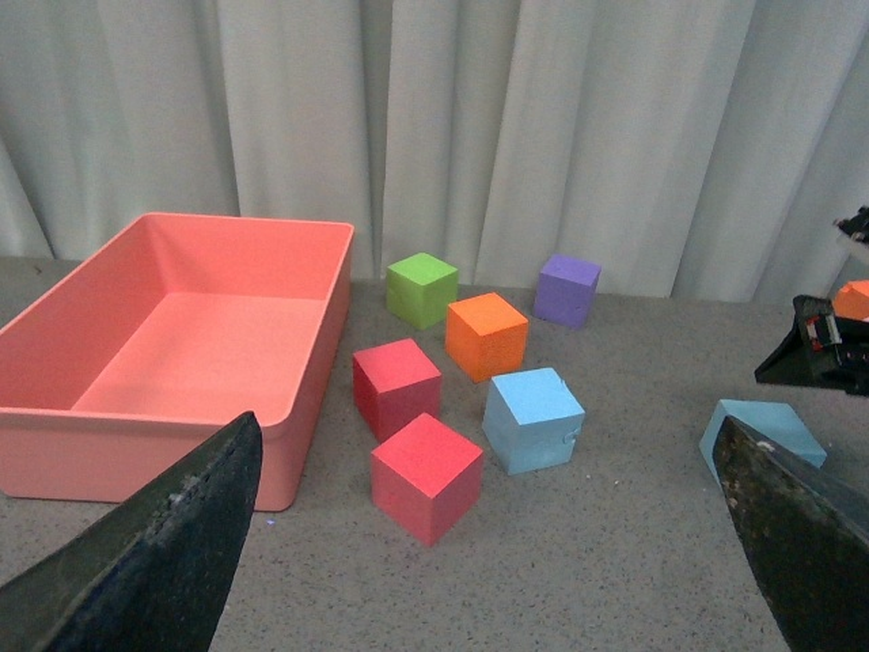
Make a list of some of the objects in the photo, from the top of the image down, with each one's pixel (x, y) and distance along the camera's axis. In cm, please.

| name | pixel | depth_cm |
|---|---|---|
| gray curtain | [689, 148] | 61.6 |
| purple cube | [566, 285] | 63.2 |
| green cube | [421, 287] | 60.2 |
| orange cube | [852, 302] | 65.8 |
| pink plastic bin | [179, 326] | 61.0 |
| orange cube | [485, 334] | 52.3 |
| red cube | [394, 383] | 45.5 |
| light blue cube | [532, 421] | 42.4 |
| light blue cube | [777, 421] | 42.4 |
| red cube | [427, 476] | 37.6 |

